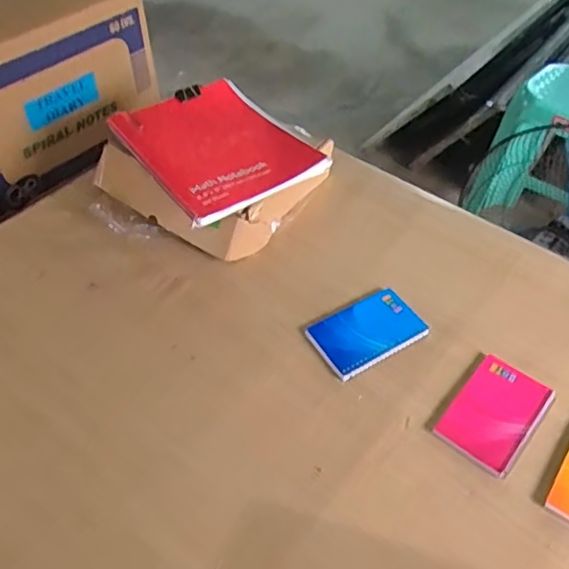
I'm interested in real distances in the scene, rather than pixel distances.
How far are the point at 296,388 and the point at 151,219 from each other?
1.157 ft

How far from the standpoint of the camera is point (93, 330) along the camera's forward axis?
0.75 m

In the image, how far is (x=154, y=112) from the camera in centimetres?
93.9

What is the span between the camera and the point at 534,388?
2.240 ft

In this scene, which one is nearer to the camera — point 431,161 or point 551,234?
point 551,234

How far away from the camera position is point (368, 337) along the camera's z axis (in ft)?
2.40

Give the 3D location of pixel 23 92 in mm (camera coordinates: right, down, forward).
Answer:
(-451, -333, 1012)

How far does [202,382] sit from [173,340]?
0.07 meters

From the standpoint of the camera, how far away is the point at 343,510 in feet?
1.94

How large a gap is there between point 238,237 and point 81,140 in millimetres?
510

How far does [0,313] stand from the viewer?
29.59 inches

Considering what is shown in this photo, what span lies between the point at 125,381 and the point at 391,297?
1.161 feet

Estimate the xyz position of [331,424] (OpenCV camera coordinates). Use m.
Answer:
(0.053, 0.157, 0.659)

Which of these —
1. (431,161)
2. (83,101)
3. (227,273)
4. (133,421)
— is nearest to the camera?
(133,421)

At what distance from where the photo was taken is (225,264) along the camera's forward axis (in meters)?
0.83

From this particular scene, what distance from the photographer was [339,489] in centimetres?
60.5

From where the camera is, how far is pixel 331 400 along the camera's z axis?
0.68m

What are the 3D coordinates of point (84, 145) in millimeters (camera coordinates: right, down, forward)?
(-392, -272, 1146)

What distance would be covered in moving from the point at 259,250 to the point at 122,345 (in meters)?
0.24

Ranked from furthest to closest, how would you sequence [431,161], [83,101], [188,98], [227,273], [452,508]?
[431,161], [83,101], [188,98], [227,273], [452,508]

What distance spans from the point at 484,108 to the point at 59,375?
2152 millimetres

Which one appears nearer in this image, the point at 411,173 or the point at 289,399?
the point at 289,399

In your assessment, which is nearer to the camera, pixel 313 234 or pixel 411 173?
pixel 313 234
